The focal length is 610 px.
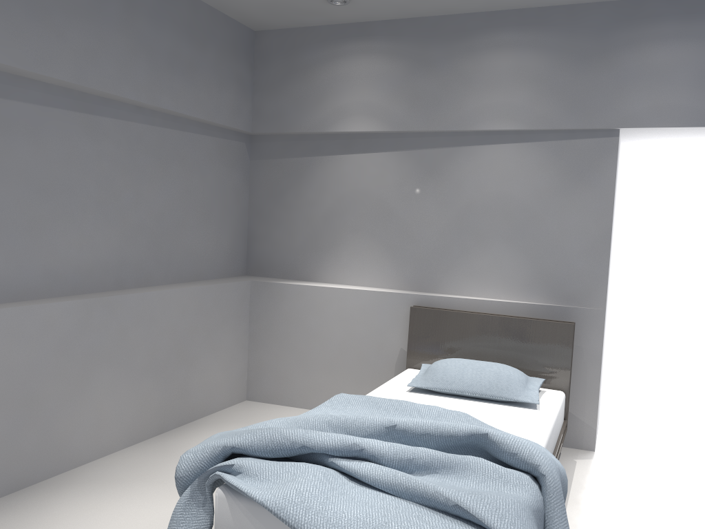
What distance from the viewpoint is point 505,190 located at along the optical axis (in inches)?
157

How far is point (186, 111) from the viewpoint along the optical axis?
389cm

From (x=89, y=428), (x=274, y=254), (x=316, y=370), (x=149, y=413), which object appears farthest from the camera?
(x=274, y=254)

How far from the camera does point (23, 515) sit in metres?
2.72

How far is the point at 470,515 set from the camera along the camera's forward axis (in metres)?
1.88

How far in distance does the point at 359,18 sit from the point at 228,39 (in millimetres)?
927

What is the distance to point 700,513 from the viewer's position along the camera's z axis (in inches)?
120

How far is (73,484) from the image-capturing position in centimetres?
305

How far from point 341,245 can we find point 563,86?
1826 millimetres

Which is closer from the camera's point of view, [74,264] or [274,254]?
[74,264]

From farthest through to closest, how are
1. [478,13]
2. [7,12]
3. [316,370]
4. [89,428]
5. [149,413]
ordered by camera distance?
[316,370], [478,13], [149,413], [89,428], [7,12]

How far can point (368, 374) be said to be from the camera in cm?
425

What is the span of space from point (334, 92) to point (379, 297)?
1.49 m

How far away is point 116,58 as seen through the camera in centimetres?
332

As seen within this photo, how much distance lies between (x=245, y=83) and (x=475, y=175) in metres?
1.82

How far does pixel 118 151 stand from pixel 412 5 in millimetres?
2029

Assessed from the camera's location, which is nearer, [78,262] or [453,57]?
[78,262]

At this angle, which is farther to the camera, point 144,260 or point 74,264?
point 144,260

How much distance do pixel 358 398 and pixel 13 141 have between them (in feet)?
6.84

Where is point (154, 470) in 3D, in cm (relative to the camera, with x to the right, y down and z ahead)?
(-106, 110, 326)

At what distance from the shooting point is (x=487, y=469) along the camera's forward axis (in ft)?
7.31

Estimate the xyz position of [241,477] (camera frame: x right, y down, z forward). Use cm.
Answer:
(-39, 74, 212)

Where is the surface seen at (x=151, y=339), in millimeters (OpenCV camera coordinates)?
(-1204, 452, 3662)
